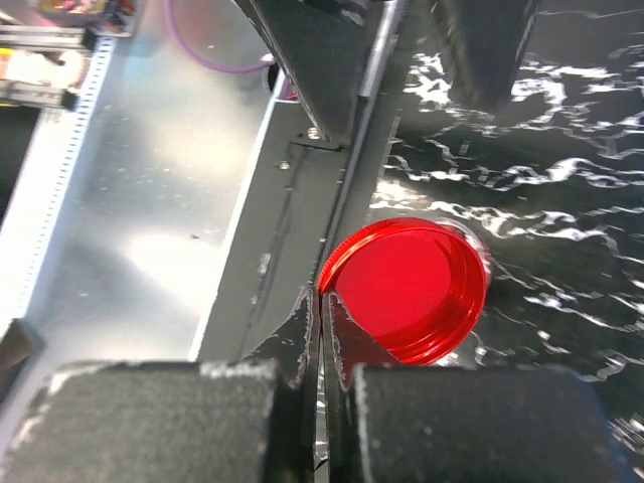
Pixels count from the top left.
Tell which is farther away: the point at x=394, y=46 or the point at x=121, y=38.
My answer is the point at x=121, y=38.

Tell which is farther away: the point at x=271, y=246 or the point at x=466, y=360.
My answer is the point at x=271, y=246.

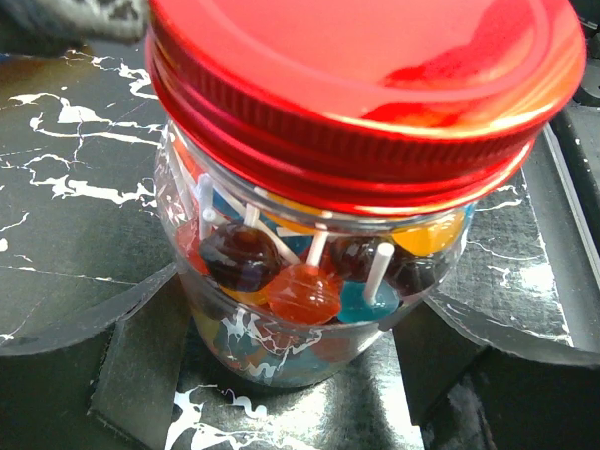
Tell which is farther away: the point at x=22, y=128 or the point at x=108, y=366.
My answer is the point at x=22, y=128.

Tell which is farther away: the point at x=319, y=350 or the point at x=335, y=92.
My answer is the point at x=319, y=350.

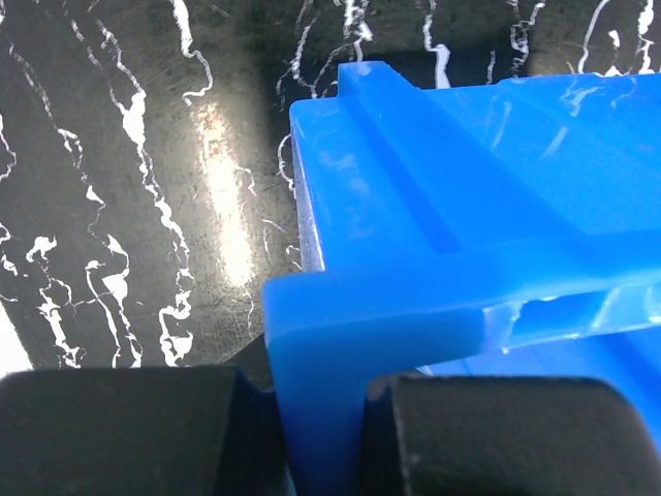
Tell which is farther away: the point at x=19, y=342 or the point at x=295, y=94.
My answer is the point at x=19, y=342.

Tell which is farther away: the point at x=105, y=375 or the point at x=241, y=160.
My answer is the point at x=241, y=160.

